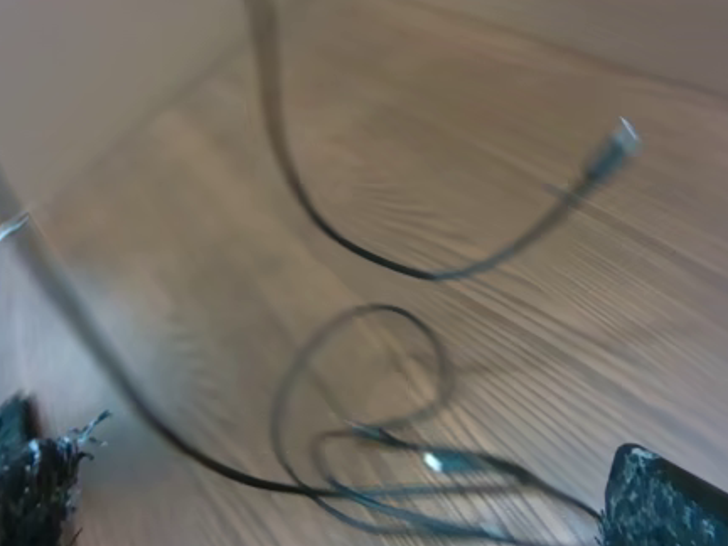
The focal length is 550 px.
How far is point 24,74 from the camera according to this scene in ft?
2.741

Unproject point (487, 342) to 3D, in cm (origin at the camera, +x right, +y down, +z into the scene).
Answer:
(10.3, 5.8, 45.9)

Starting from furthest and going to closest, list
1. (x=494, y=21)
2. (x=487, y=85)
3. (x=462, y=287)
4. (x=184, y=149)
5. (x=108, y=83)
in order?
(x=108, y=83) → (x=184, y=149) → (x=494, y=21) → (x=487, y=85) → (x=462, y=287)

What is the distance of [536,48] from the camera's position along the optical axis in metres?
0.655

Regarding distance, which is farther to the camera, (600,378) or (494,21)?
(494,21)

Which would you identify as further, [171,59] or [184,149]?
[171,59]

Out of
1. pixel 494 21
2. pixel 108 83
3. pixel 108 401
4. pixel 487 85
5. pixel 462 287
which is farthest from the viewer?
pixel 108 83

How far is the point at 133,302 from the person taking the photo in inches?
26.55

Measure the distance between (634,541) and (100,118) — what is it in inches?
40.41

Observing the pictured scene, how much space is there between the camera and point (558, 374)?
0.421 meters

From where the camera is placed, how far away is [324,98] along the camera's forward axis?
0.770 meters

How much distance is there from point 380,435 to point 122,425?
0.291m

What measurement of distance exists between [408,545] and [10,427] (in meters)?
0.472

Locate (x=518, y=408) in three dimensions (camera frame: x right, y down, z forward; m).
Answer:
(0.117, 0.103, 0.419)

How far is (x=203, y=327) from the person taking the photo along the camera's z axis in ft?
1.967

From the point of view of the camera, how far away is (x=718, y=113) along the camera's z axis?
0.501 m

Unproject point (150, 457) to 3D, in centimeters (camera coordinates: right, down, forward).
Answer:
(-20.7, 18.0, 52.5)

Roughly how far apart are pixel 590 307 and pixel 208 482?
360 mm

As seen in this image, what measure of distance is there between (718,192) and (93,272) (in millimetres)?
735

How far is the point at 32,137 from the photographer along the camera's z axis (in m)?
0.886

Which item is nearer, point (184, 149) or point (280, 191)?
point (280, 191)

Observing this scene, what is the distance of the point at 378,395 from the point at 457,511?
0.115m

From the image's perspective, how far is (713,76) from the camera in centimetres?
50.9
